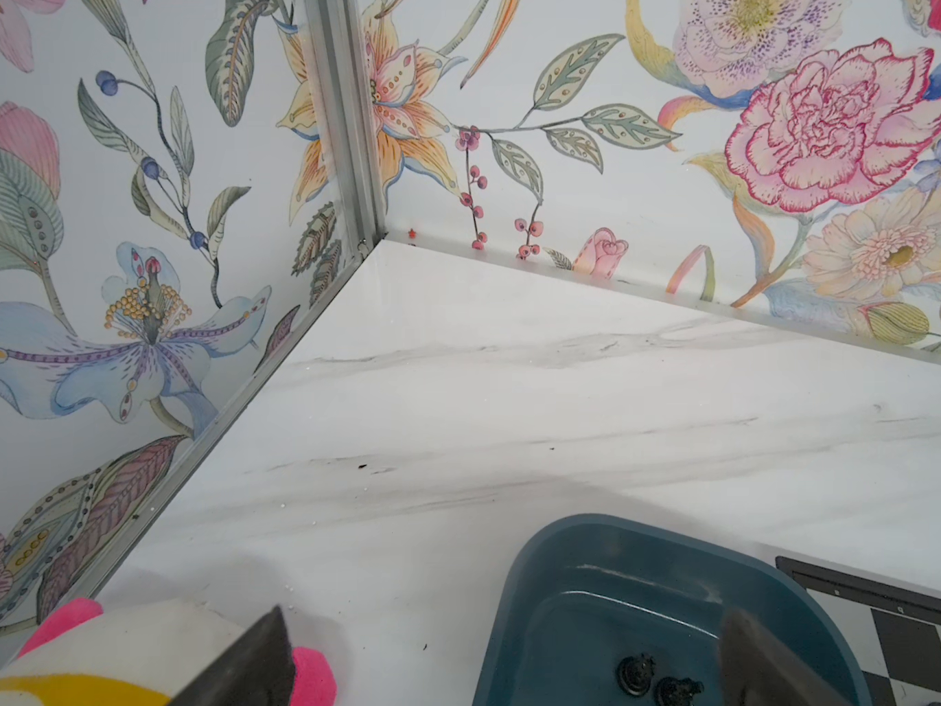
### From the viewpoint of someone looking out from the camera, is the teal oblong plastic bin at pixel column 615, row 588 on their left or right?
right

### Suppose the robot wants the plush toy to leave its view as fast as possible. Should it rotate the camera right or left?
right

